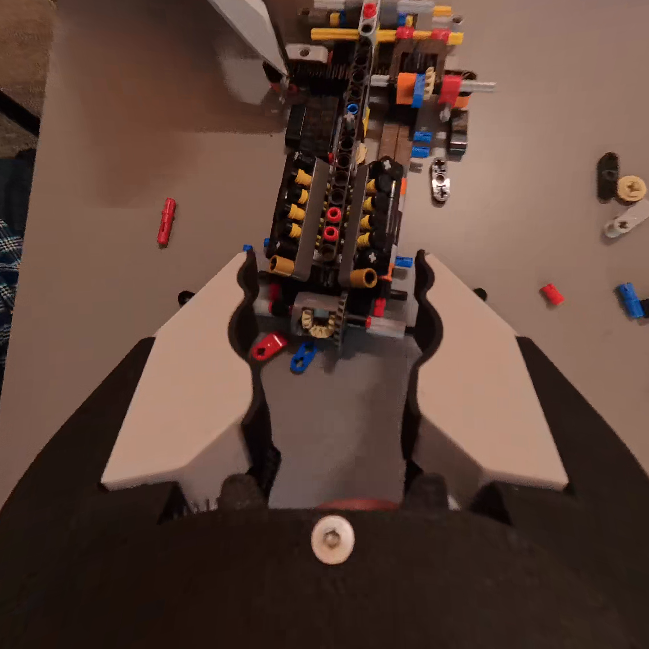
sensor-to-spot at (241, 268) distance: 118mm
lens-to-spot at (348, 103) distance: 154mm
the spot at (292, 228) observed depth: 146mm
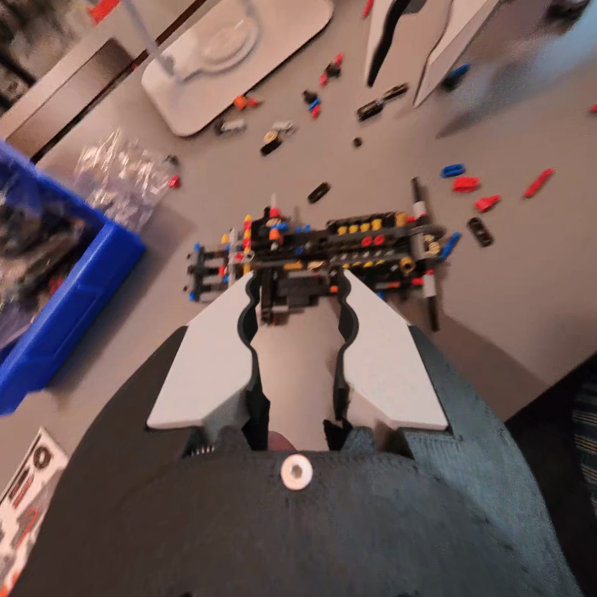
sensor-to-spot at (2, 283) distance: 210mm
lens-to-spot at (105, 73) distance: 376mm
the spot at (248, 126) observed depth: 274mm
